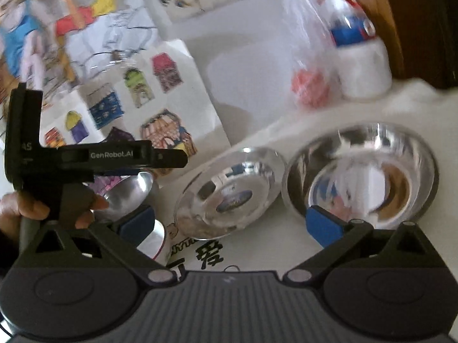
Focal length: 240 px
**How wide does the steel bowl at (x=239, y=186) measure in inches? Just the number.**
6.6

